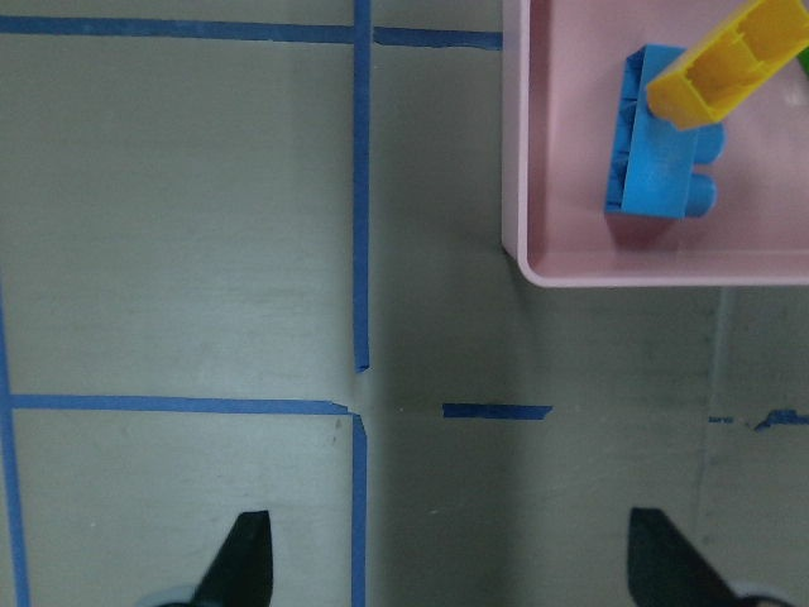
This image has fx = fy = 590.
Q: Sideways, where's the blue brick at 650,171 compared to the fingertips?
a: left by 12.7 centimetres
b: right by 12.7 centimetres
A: b: right by 12.7 centimetres
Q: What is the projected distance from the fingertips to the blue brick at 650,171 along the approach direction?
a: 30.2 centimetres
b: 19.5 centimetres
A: b: 19.5 centimetres
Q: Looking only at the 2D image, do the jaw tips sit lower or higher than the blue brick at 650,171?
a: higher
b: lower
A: b: lower
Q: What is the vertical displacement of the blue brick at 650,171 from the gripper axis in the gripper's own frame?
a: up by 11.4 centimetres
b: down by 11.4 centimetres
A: a: up by 11.4 centimetres
